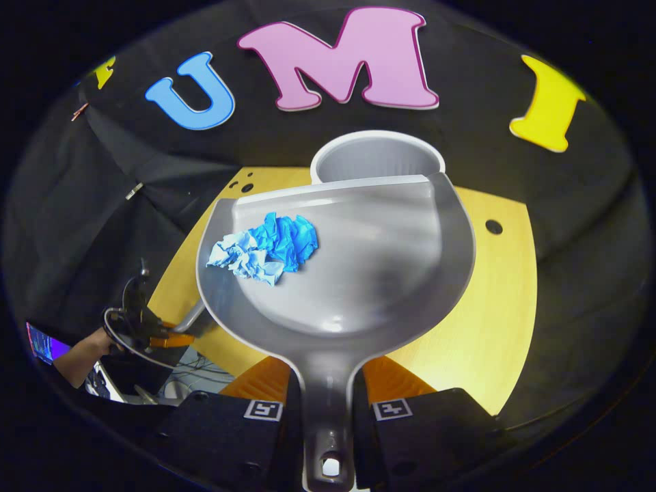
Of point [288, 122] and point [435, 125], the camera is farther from point [288, 122].
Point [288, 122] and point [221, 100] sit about 0.199m from each other.
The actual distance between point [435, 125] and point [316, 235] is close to 0.389m.
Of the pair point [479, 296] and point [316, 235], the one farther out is point [479, 296].
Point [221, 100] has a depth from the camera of 0.387m.
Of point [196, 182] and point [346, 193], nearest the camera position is point [346, 193].
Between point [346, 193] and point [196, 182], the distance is 0.883m.
